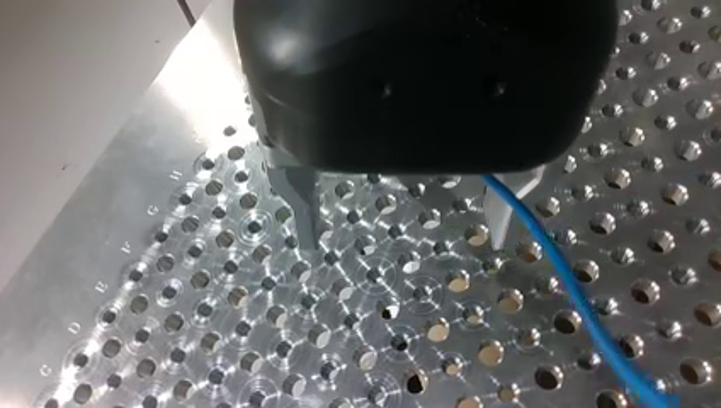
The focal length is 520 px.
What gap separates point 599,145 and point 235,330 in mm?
162

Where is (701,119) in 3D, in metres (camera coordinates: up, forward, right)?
(0.039, 0.200, 0.129)

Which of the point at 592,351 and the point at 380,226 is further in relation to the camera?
the point at 380,226

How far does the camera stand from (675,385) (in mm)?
165

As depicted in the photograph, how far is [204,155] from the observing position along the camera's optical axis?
0.820 feet

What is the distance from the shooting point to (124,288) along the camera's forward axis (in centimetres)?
22.7

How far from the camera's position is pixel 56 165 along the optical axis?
272 millimetres

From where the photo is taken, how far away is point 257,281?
0.214 metres

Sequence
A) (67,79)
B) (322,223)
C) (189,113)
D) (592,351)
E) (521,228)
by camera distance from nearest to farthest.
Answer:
(592,351)
(521,228)
(322,223)
(189,113)
(67,79)

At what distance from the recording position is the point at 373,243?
0.690 ft

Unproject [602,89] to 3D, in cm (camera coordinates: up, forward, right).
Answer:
(5.4, 21.6, 9.8)

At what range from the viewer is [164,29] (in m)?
0.303

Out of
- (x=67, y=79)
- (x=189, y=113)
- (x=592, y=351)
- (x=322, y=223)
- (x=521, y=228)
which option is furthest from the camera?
(x=67, y=79)

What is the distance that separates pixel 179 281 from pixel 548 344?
0.151m

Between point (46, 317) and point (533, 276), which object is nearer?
point (533, 276)

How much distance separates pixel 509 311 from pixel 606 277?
36mm

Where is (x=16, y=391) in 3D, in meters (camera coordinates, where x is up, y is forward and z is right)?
(-0.072, 0.217, -0.147)

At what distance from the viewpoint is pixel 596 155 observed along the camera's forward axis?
0.203 meters

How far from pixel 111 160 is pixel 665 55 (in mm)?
260

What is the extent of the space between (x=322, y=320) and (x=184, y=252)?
0.241 feet

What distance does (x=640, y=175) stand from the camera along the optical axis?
0.196 metres

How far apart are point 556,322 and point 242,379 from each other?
118 mm

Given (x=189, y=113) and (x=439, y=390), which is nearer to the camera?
(x=439, y=390)
